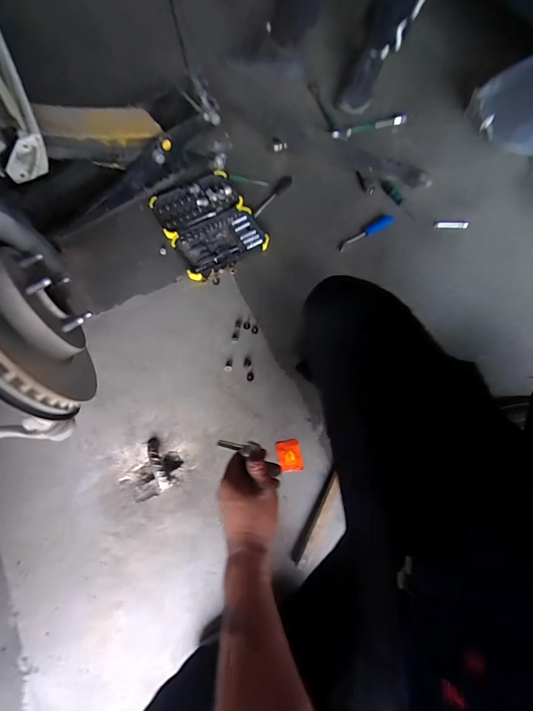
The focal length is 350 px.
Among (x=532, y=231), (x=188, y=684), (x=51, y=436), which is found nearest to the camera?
(x=188, y=684)

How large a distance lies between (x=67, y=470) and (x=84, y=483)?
0.056 metres

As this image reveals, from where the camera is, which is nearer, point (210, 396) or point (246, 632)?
point (246, 632)

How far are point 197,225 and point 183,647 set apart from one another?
102.7 cm

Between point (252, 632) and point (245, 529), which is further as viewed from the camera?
point (245, 529)

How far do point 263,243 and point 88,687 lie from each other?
3.573ft

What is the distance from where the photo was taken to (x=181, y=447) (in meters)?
0.881

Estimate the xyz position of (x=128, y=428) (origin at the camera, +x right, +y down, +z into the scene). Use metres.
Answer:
(-0.341, 0.179, 0.864)

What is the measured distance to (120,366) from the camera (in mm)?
899

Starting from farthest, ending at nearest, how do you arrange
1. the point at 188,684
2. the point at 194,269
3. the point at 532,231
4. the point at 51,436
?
the point at 532,231 → the point at 194,269 → the point at 51,436 → the point at 188,684

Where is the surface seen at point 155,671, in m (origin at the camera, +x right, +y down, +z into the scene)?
(-0.220, 0.624, 0.701)

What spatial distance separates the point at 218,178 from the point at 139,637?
1.202 metres

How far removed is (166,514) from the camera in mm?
816

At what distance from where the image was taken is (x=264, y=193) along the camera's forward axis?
3.740 feet

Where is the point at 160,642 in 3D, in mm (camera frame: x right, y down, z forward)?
(-216, 584, 722)

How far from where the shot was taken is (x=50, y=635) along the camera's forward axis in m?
0.726

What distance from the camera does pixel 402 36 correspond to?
113.8cm

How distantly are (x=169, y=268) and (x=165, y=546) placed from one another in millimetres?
715

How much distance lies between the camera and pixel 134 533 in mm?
801

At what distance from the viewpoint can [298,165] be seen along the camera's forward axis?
3.643ft

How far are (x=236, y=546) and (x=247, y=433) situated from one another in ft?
1.616

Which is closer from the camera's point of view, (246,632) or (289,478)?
(246,632)

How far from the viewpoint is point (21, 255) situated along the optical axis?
533mm
